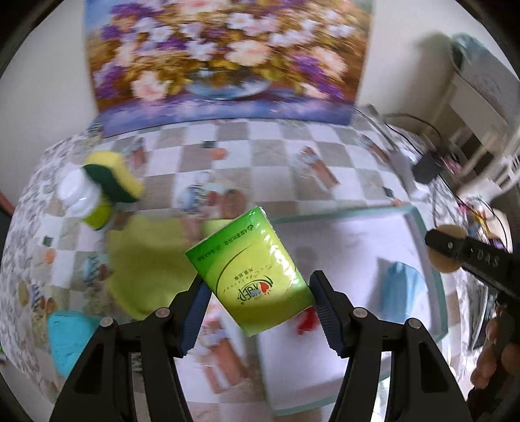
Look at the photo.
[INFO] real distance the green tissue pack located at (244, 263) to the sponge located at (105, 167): 22.7 centimetres.
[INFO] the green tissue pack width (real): 4.4 centimetres.
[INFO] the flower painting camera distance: 26.4 centimetres.
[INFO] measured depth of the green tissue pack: 9.7 centimetres.
